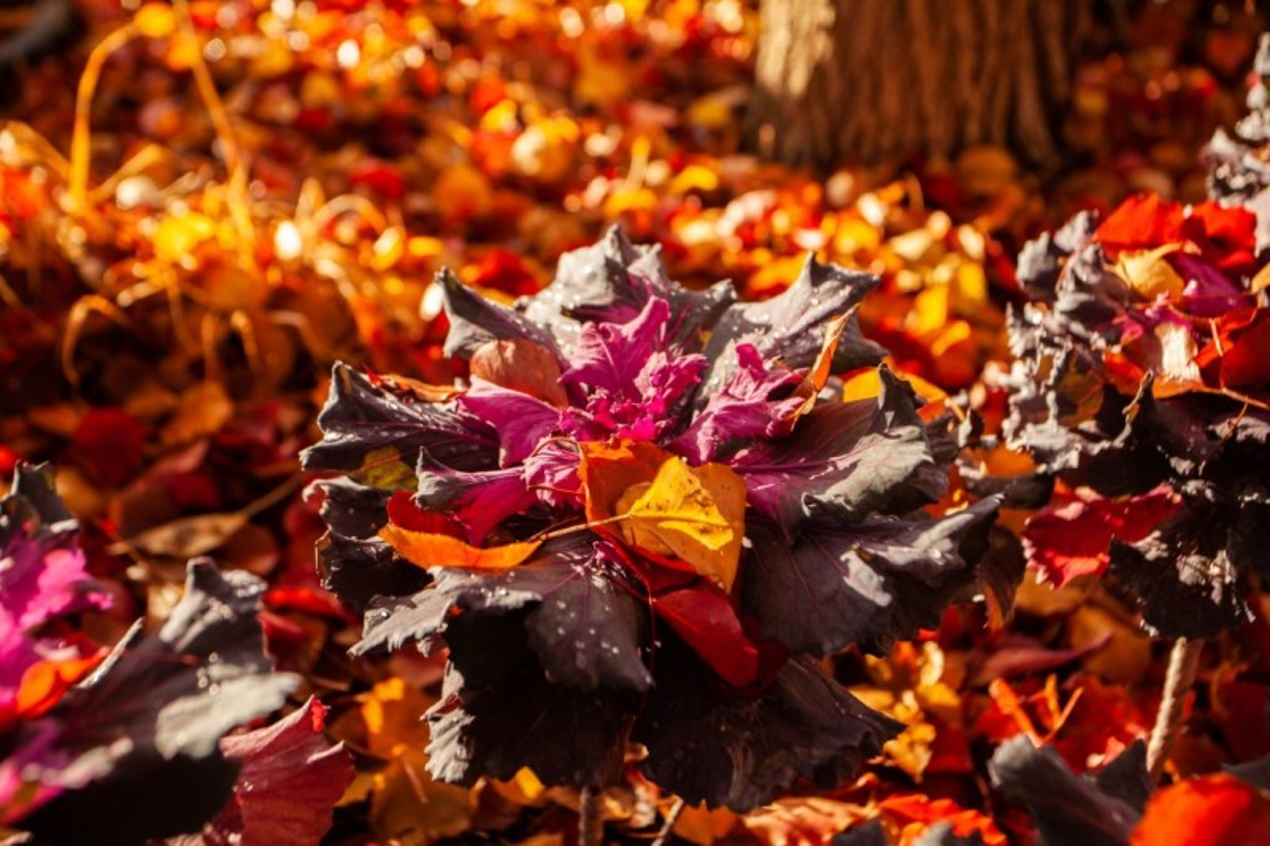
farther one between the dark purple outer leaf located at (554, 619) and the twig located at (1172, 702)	the twig
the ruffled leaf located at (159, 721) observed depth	23.4in
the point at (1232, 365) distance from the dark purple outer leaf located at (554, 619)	13.3in
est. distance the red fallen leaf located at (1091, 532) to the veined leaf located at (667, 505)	10.8in
